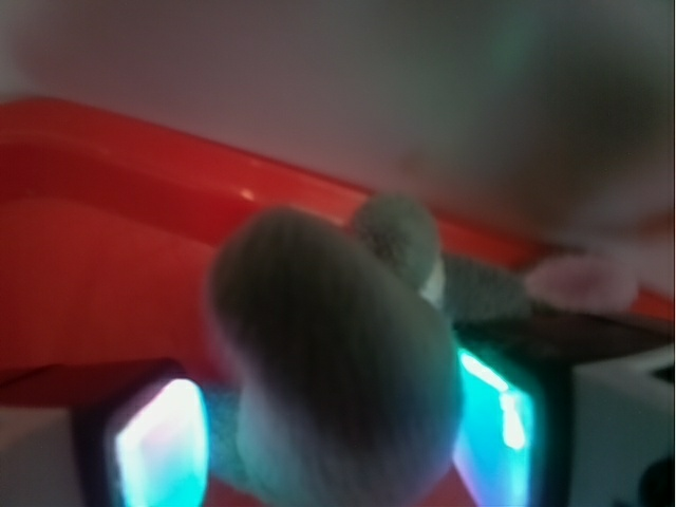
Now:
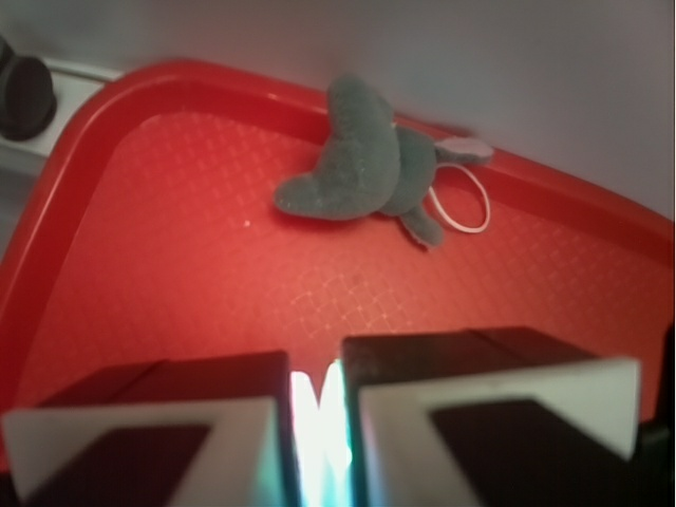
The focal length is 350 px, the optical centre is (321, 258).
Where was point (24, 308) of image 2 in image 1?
out of view
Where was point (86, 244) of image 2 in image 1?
out of view
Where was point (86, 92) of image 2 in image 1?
out of view
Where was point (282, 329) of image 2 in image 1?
out of view
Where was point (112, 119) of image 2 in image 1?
out of view
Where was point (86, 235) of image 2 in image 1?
out of view
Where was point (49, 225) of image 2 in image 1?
out of view
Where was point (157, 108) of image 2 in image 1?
out of view
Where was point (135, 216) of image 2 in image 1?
out of view
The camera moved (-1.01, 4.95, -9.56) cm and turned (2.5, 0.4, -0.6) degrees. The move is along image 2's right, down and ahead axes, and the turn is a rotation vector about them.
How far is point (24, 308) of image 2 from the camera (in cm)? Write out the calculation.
Match in image 1: out of view, so can't triangulate
Depth ~ 13.3 cm
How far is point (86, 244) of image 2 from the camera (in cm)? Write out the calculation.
Match in image 1: out of view, so can't triangulate
Depth ~ 14.7 cm
